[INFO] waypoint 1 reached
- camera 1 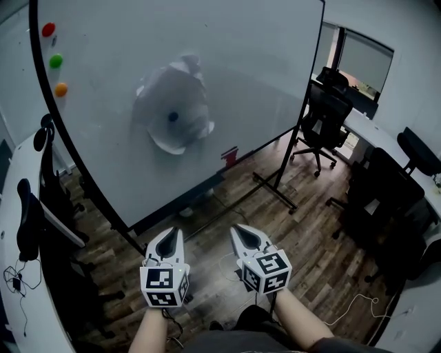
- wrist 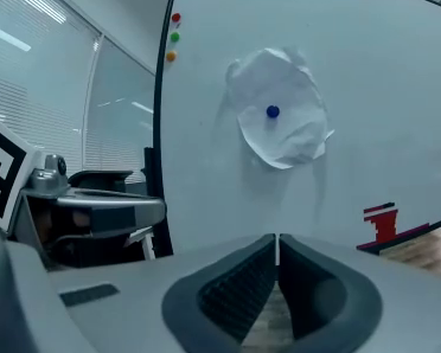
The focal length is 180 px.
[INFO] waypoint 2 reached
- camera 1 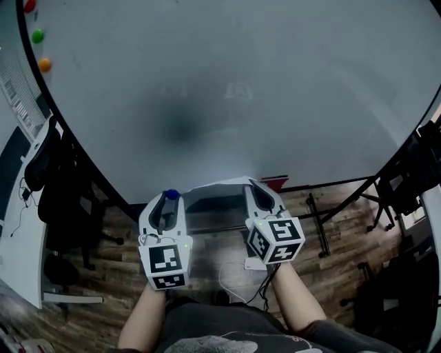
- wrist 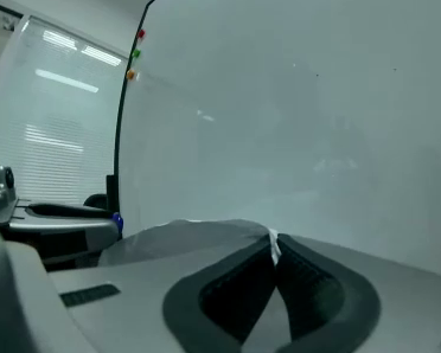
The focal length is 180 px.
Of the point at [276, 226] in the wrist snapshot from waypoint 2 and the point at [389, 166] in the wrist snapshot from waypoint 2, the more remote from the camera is the point at [276, 226] in the wrist snapshot from waypoint 2.
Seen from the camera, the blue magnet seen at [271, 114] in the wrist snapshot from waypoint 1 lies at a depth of 14.9 inches.
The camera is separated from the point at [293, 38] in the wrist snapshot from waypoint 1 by 13.9 inches.
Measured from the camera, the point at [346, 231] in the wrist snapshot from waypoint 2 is 5.3 inches away.
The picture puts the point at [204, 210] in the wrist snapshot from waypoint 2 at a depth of 9.5 inches.
